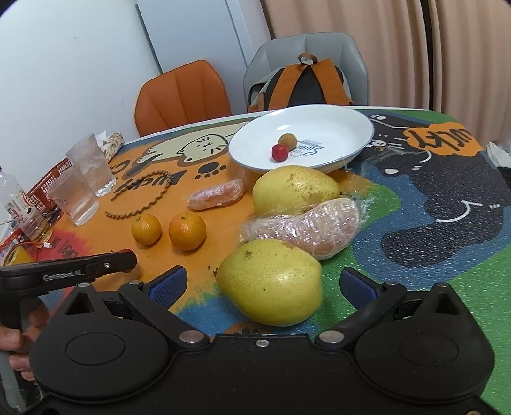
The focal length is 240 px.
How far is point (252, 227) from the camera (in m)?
0.211
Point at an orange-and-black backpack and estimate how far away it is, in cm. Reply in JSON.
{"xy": [315, 82], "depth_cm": 66.4}
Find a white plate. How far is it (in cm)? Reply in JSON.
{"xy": [331, 134], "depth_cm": 34.9}
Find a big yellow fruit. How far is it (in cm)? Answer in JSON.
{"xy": [272, 280], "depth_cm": 14.2}
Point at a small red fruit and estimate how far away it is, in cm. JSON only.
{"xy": [279, 150], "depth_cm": 32.0}
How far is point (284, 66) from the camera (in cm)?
77.4
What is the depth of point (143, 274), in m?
0.243
